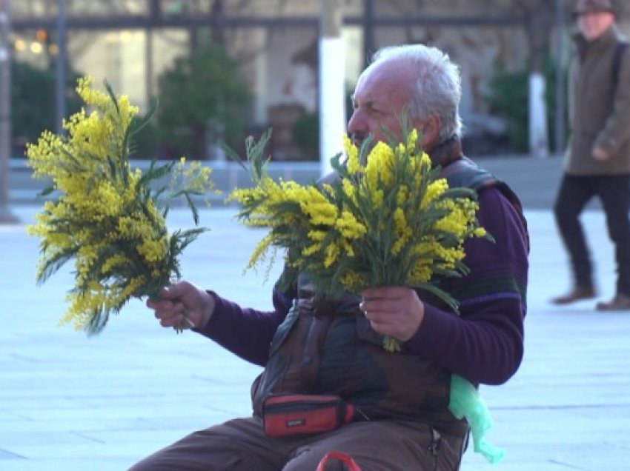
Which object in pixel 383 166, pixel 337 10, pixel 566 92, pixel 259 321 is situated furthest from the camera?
pixel 566 92

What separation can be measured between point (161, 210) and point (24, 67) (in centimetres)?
5779

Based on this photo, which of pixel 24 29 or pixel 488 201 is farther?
pixel 24 29

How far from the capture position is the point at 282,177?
741 cm

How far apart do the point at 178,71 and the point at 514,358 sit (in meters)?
53.4

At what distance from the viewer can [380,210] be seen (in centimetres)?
665

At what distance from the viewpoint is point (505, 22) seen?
248 ft

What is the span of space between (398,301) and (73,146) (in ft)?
3.29

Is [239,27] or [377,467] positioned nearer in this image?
[377,467]

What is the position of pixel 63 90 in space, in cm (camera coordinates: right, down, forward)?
(-440, -253, 5850)

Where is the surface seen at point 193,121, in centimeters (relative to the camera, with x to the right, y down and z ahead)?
(-221, -208, 6075)

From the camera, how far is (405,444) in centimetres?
733

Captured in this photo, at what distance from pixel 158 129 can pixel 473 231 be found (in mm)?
53810

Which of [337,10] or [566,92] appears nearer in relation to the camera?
[337,10]

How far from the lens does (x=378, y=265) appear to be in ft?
22.1

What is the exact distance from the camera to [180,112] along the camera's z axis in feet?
198

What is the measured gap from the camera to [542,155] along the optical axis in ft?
225

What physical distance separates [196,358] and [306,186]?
947cm

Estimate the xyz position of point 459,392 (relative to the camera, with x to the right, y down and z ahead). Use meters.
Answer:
(0.32, 0.35, 7.51)

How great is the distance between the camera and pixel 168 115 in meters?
61.2

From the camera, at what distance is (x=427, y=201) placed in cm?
672

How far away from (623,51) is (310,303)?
11695mm

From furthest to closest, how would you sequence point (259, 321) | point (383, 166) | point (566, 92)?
1. point (566, 92)
2. point (259, 321)
3. point (383, 166)
